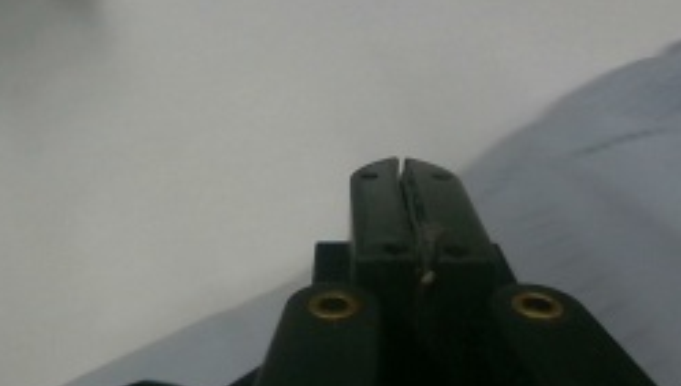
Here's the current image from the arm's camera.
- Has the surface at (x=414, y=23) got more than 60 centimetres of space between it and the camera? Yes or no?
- no
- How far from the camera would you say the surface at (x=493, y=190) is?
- Relative to the camera, the surface at (x=493, y=190) sits at a depth of 21.0 centimetres.
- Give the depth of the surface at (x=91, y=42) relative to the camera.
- From the lens, the surface at (x=91, y=42) is about 26.5 centimetres away.
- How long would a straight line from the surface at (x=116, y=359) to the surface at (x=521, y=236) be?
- The surface at (x=521, y=236) lies at a distance from the surface at (x=116, y=359) of about 13.7 centimetres.
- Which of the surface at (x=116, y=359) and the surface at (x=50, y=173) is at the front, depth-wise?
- Comparing the surface at (x=116, y=359) and the surface at (x=50, y=173), the smaller distance from the camera belongs to the surface at (x=116, y=359).
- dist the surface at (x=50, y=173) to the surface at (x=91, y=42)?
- The estimated distance from the surface at (x=91, y=42) to the surface at (x=50, y=173) is 7.0 centimetres.
